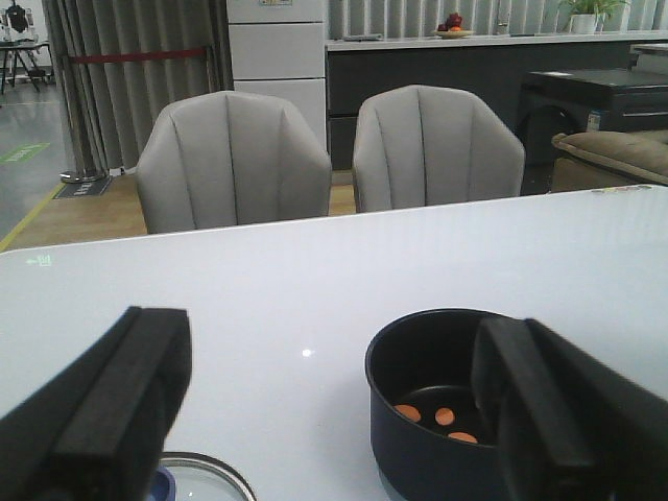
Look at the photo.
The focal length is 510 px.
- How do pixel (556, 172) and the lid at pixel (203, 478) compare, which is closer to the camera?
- the lid at pixel (203, 478)
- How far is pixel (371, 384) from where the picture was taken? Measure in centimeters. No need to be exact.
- about 38 centimeters
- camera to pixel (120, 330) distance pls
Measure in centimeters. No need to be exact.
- about 10 centimeters
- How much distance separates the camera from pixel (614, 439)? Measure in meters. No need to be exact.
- about 0.08 meters
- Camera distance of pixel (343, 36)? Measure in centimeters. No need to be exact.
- about 320 centimeters
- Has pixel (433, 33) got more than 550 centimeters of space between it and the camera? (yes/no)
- no
